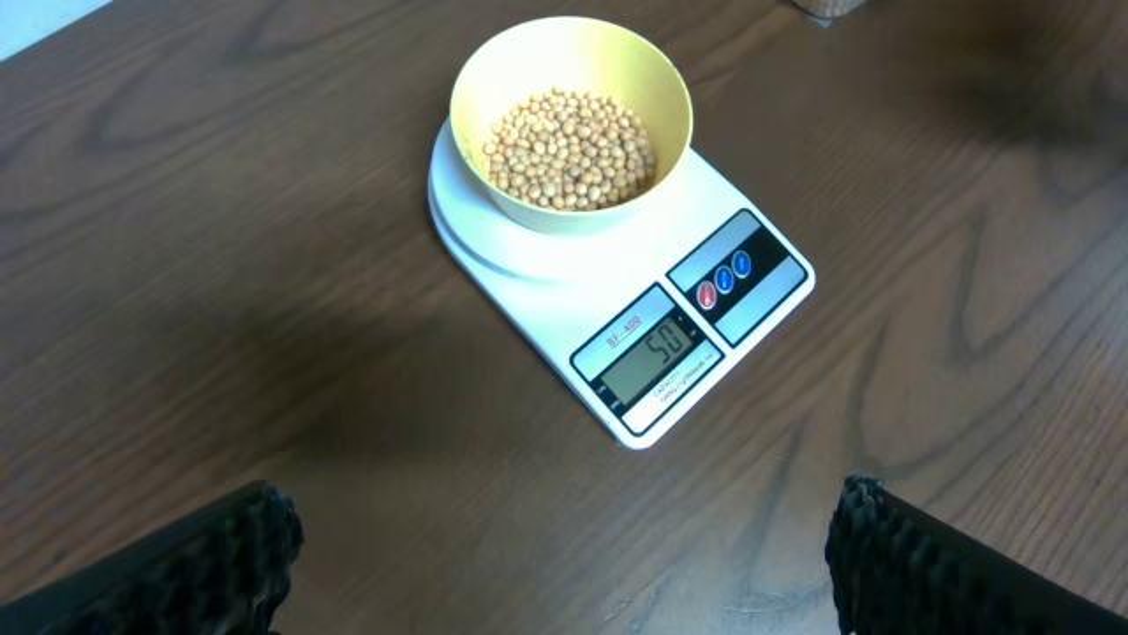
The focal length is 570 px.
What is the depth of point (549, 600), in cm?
27.6
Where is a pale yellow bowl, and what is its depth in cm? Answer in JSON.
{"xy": [577, 53], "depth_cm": 31.3}
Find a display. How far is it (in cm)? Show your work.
Location: (663, 346)
Endpoints: (613, 390), (682, 330)
Apparent span = √((682 − 613)² + (390 − 330)²) = 91 px
Real span ≈ 5.0 cm
Distance from the camera = focal length × real span / apparent span = 570 × 5.0 / 91 = 31.3 cm
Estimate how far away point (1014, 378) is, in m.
0.33
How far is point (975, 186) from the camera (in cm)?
37.1
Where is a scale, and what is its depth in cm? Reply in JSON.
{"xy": [644, 302], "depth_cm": 31.0}
